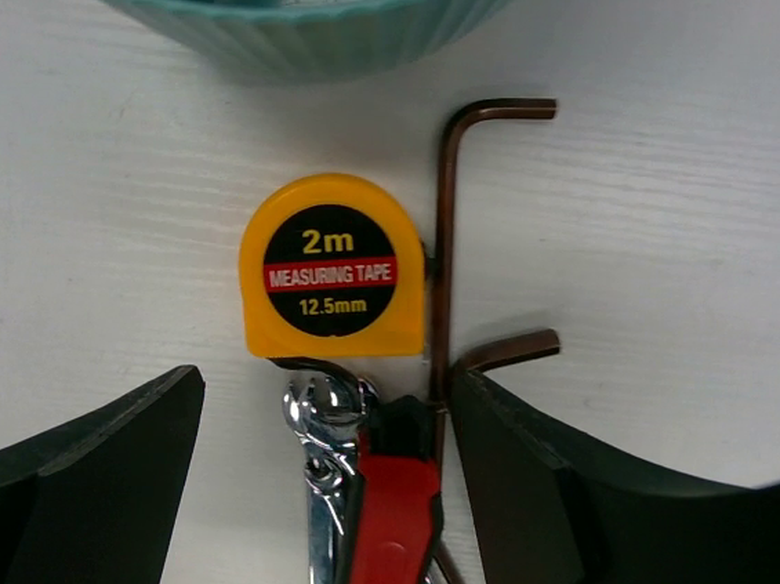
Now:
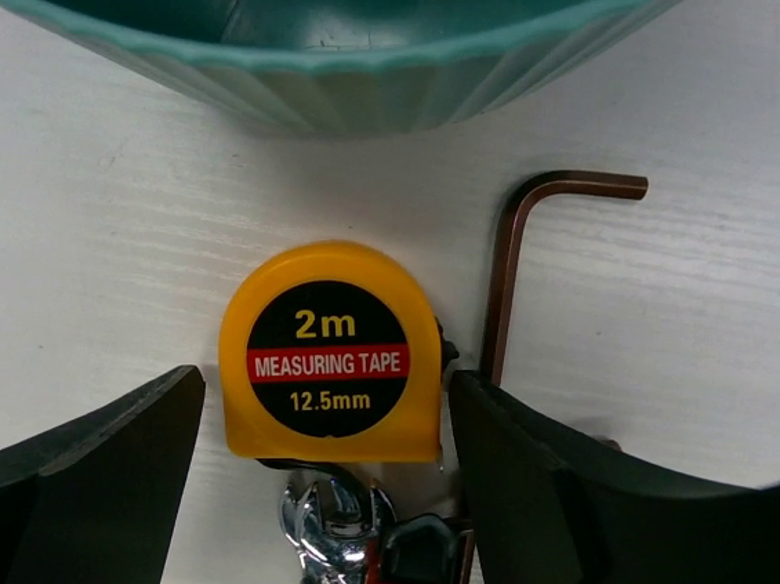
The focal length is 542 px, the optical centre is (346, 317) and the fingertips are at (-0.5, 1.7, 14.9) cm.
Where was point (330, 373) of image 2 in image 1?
[333, 283]
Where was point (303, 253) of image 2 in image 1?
[304, 183]
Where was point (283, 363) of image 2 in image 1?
[293, 275]
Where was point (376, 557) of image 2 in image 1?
[366, 436]
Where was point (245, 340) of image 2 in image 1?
[261, 257]
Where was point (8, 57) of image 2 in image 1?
[24, 24]
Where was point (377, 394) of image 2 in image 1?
[372, 299]
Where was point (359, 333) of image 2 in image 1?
[356, 248]
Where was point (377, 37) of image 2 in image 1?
out of view
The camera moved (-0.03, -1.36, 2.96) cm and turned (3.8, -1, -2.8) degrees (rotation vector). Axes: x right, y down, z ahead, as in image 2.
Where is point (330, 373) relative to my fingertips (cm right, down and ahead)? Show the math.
In image 1: (333, 283)
Lens distortion: small
With the camera's turn undone = (333, 283) rotated by (-3.8, 1, 2.8) degrees = (343, 319)
Disparity in y = 319 - 373 = -54 px
Pixels from centre = 319 - 317 = 2 px
Depth = (focal length * move down - pixels from centre * move ahead) / disparity = (542 * (-1.36) - 2 * 2.96) / (-54) = (-737.12 - 5.92) / (-54) = -743.04 / (-54) = 13.8 cm
Right of the camera = (x - centre x) * depth / focal length = (330 - 346) * 13.8 / 542 = -0.4 cm
Down from the camera = (y - centre y) * depth / focal length = (373 - 317) * 13.8 / 542 = 1.4 cm
Offset = (right, down, depth) - fingertips = (-0.4, 1.4, 13.8) - (-0.5, 1.7, 14.9) = (0.1, -0.3, -1.1) cm
Between the fingers? maybe
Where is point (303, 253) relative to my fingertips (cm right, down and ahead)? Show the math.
In image 1: (304, 183)
Lens distortion: small
With the camera's turn undone = (304, 183) rotated by (-3.8, 1, 2.8) degrees = (320, 219)
Disparity in y = 219 - 253 = -34 px
Pixels from centre = 219 - 317 = -98 px
Depth = (focal length * move down - pixels from centre * move ahead) / disparity = (542 * (-1.36) - (-98) * 2.96) / (-34) = (-737.12 - (-290.08)) / (-34) = -447.04 / (-34) = 13.1 cm
Right of the camera = (x - centre x) * depth / focal length = (303 - 346) * 13.1 / 542 = -1.0 cm
Down from the camera = (y - centre y) * depth / focal length = (253 - 317) * 13.1 / 542 = -1.5 cm
Offset = (right, down, depth) - fingertips = (-1.0, -1.5, 13.1) - (-0.5, 1.7, 14.9) = (-0.5, -3.2, -1.8) cm
Between the fingers? no
